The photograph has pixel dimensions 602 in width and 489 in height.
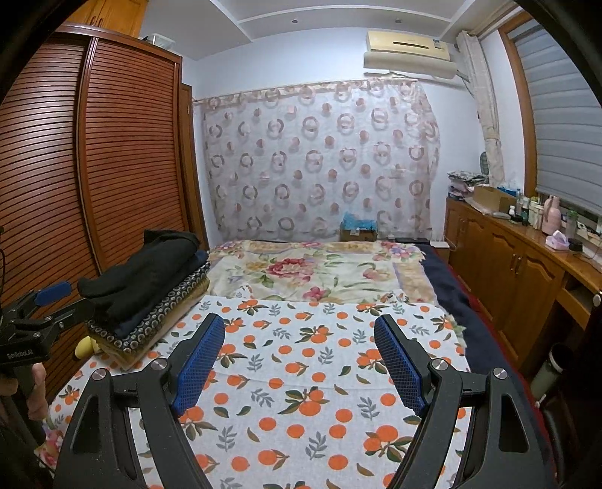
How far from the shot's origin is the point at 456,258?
1609 mm

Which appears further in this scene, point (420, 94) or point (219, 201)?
point (219, 201)

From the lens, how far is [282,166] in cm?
190.2

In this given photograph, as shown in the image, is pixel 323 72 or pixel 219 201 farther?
pixel 219 201

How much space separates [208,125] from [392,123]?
1655 mm

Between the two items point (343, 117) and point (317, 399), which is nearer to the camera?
point (317, 399)

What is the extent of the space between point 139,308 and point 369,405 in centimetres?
38.5

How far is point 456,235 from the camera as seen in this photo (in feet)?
5.27

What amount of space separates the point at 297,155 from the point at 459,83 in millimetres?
1764

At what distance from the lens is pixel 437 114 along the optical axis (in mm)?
1522

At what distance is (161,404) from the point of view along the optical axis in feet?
0.16

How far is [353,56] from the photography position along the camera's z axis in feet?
4.79

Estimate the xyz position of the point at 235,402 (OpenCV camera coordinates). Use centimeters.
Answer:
(-9.6, 20.7, 27.7)

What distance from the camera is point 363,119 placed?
65.26 inches

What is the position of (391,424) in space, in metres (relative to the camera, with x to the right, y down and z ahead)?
(0.108, 0.208, 0.221)

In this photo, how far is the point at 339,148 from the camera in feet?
5.82

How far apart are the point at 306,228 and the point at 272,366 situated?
1.76 meters

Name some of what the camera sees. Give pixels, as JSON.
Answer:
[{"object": "floral blanket", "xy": [320, 271]}]
